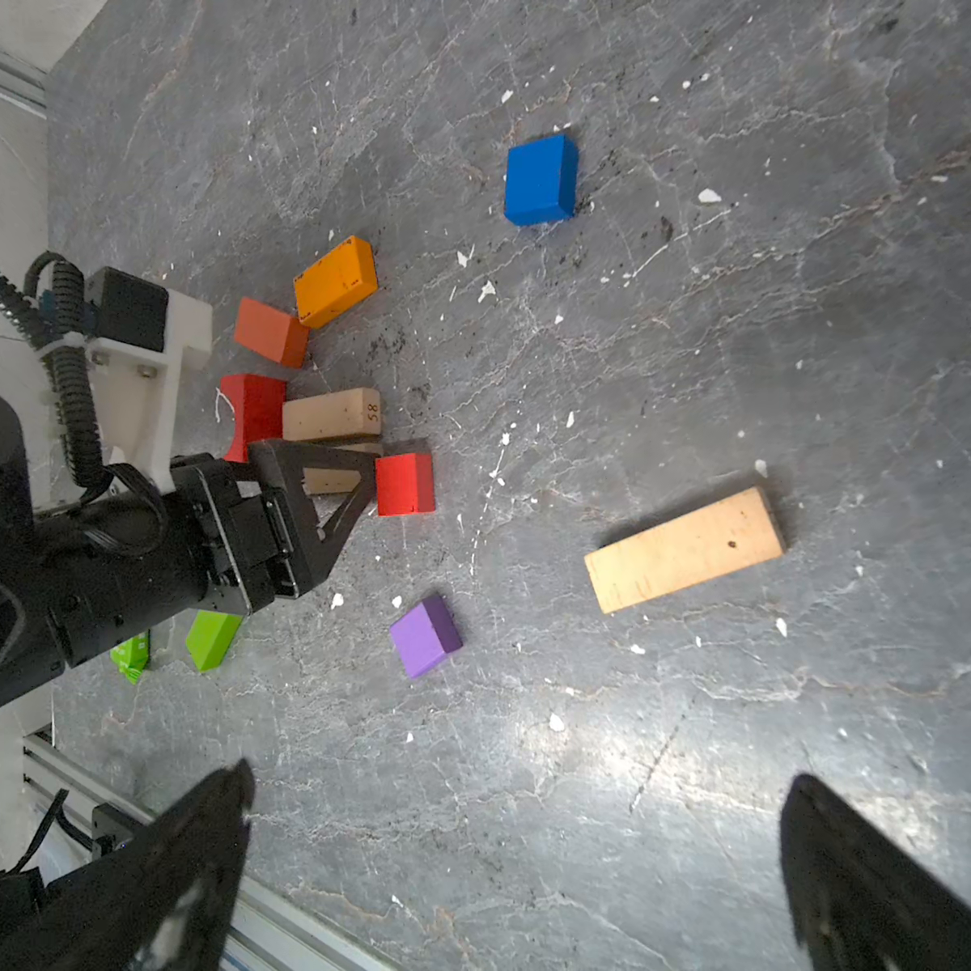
If objects in the photo were listed from top to bottom, which of the purple cube @ (426, 638) or the blue cube @ (544, 163) would come earlier?
(1) the purple cube
(2) the blue cube
2
Sweeping your gaze down the frame from its upper edge, which would you notice first, the blue cube @ (544, 163) or the purple cube @ (426, 638)?
(1) the blue cube
(2) the purple cube
1
